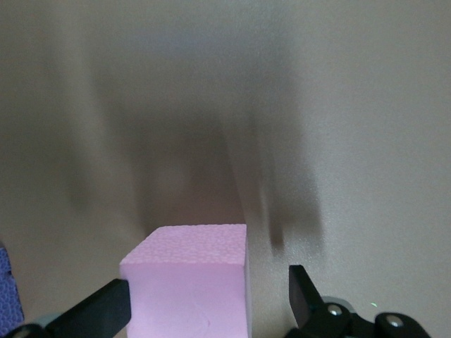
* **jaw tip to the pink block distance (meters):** 0.046
